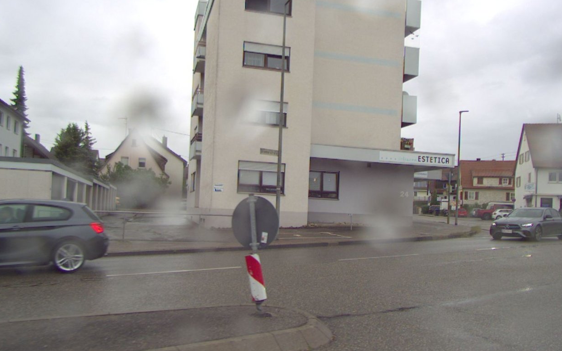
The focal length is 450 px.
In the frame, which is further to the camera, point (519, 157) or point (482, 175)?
point (482, 175)

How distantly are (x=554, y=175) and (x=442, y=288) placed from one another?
196ft

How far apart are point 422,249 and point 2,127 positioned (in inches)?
1493

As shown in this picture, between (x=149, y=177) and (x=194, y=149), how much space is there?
33.6 metres

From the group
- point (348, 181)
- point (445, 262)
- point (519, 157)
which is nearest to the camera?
point (445, 262)

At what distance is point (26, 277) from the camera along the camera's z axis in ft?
26.0

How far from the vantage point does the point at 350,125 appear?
26043mm

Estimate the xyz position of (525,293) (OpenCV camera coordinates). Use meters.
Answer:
(4.05, 1.89, 7.63)

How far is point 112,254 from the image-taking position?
29.7 feet

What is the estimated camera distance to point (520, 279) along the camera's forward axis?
29.2 feet

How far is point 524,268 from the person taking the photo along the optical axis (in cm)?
1038

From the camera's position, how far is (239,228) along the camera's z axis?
16.6ft

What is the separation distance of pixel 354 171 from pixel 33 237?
1994 centimetres

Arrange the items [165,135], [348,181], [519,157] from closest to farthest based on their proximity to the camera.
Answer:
[348,181], [519,157], [165,135]

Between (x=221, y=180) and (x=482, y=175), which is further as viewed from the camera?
(x=482, y=175)

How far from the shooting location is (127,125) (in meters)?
62.4

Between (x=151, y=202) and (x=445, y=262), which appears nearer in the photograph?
(x=445, y=262)

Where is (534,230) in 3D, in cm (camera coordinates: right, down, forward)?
(1096, 231, 2013)

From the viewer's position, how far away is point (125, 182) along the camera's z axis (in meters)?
55.5

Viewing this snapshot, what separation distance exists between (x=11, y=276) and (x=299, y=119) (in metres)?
17.0

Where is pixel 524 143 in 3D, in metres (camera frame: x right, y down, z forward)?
(32.71, -4.04, 63.13)

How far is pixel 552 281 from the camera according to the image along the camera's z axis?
348 inches

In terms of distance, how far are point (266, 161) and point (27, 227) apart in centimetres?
1522
